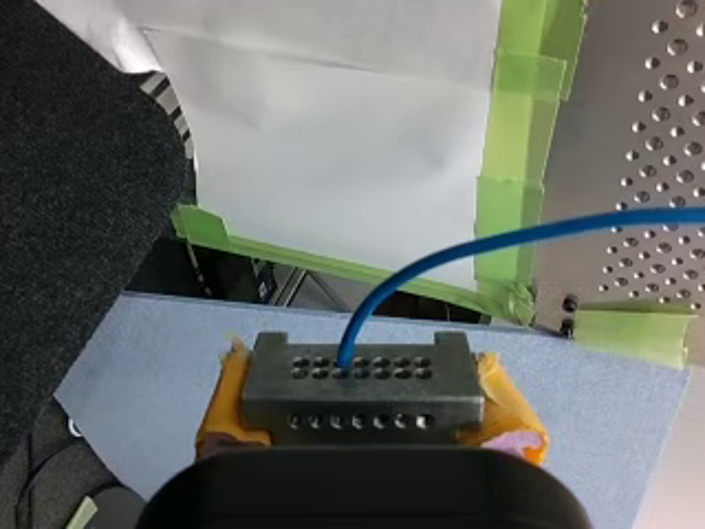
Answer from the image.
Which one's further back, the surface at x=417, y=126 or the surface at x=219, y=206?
The surface at x=219, y=206 is farther.

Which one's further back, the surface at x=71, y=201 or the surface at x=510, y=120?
The surface at x=71, y=201 is farther.

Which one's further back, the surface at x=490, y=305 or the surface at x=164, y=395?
The surface at x=164, y=395 is farther.

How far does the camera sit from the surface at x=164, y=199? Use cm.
53.2 cm or so.

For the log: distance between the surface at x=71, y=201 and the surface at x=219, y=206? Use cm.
It comes to 14.2 cm.

